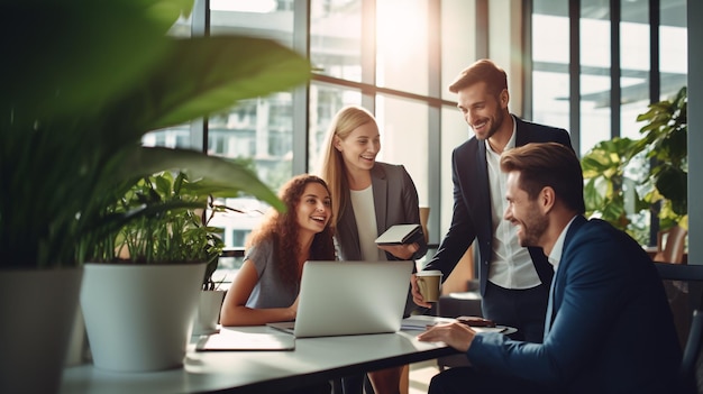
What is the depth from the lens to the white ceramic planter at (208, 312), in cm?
194.2
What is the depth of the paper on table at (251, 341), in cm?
178.5
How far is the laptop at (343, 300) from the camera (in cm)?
191.1
